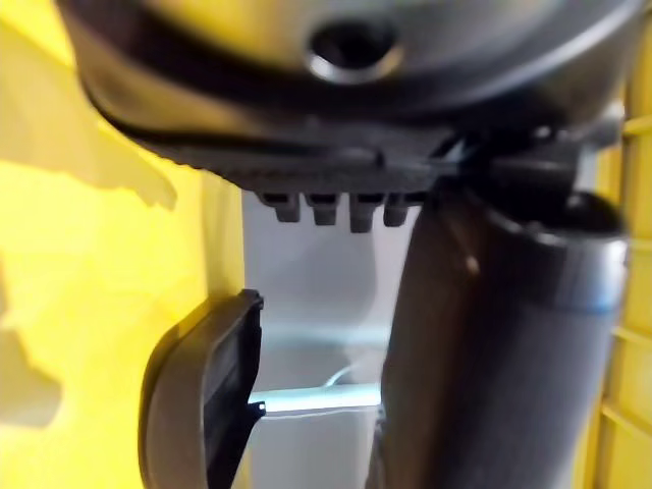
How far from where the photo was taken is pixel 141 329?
0.193m

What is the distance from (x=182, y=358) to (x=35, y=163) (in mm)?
150

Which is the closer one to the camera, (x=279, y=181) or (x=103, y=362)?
(x=279, y=181)

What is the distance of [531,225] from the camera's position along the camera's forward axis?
43mm

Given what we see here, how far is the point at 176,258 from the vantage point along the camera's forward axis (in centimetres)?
25.1

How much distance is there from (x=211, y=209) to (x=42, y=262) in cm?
24.1

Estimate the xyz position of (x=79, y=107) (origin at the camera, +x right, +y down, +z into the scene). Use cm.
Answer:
(-12.7, -7.5, 14.8)

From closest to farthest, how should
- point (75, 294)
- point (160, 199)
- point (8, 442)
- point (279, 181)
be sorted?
point (279, 181) → point (8, 442) → point (75, 294) → point (160, 199)

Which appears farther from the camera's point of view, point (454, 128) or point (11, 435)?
point (11, 435)

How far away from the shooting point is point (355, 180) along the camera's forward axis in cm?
6.6

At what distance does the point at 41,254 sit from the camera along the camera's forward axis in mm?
122

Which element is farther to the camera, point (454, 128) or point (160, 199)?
point (160, 199)

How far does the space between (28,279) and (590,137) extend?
174 mm

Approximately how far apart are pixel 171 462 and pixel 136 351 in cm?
8.0

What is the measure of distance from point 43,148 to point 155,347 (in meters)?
0.135

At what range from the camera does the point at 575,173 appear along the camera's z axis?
47 millimetres

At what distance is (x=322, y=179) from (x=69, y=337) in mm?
146

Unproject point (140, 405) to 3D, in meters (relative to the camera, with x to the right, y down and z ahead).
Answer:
(-0.124, 0.091, 0.191)

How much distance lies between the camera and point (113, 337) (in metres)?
0.167

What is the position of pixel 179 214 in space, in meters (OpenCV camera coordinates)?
(-0.137, -0.040, 0.263)

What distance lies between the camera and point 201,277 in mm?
308

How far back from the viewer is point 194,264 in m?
0.289

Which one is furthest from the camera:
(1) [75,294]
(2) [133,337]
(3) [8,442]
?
(2) [133,337]
